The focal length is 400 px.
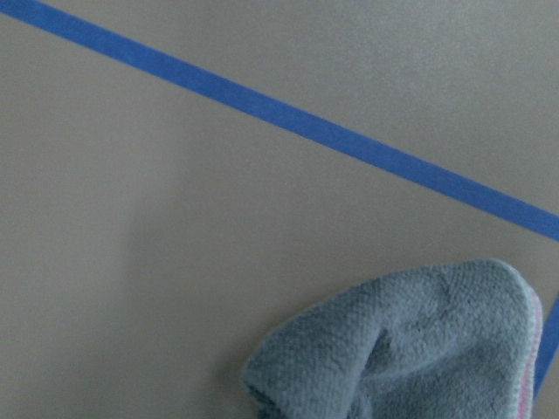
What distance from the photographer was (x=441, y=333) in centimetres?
15.9

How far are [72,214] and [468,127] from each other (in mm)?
172

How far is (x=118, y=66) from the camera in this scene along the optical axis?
0.168 meters

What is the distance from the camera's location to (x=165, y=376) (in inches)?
6.91

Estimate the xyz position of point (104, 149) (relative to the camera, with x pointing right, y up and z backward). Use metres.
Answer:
(-0.074, 0.025, -0.170)

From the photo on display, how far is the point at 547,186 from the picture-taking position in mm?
173

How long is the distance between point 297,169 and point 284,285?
5.0 cm

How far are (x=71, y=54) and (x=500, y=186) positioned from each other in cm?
18.9

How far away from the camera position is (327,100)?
0.170m

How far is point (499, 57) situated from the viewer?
0.556ft

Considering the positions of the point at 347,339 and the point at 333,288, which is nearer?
the point at 347,339

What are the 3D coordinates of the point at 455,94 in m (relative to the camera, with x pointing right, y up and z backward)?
(0.074, 0.048, -0.170)

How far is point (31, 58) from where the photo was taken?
0.551 ft

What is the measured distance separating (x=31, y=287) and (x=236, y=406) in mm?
102

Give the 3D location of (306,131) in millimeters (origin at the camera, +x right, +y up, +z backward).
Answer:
(11, 32, -170)

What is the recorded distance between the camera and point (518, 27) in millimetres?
169

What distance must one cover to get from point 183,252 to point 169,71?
7.7 centimetres

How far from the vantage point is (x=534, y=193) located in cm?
17.3

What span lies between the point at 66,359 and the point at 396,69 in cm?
18.8
